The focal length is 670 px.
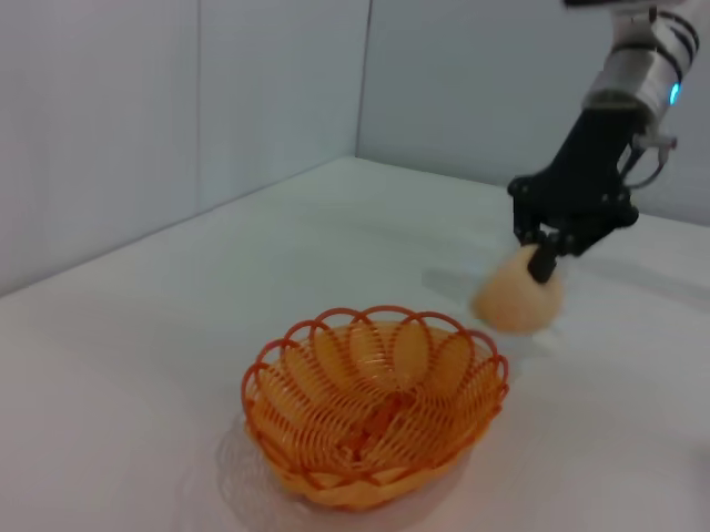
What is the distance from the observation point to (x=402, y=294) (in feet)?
1.977

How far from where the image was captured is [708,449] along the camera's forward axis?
0.439 metres

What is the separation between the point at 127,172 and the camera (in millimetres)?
608

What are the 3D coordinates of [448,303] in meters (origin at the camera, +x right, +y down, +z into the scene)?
(0.089, 0.030, 0.595)

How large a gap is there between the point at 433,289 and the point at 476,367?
198mm

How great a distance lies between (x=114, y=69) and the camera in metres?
0.564

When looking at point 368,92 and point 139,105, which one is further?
point 368,92

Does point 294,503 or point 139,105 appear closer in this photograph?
point 294,503

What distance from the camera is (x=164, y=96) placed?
2.053 feet

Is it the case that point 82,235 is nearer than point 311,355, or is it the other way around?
point 311,355

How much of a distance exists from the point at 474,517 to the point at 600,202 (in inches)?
9.10

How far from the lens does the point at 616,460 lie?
42.1 cm

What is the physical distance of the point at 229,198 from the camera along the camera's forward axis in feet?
2.497

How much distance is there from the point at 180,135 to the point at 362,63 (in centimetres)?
39.3

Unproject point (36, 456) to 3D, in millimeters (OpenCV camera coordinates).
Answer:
(-172, 104, 377)

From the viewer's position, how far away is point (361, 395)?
42.6 centimetres

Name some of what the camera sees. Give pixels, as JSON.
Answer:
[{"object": "pastry", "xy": [511, 300]}]

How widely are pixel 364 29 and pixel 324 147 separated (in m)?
0.178
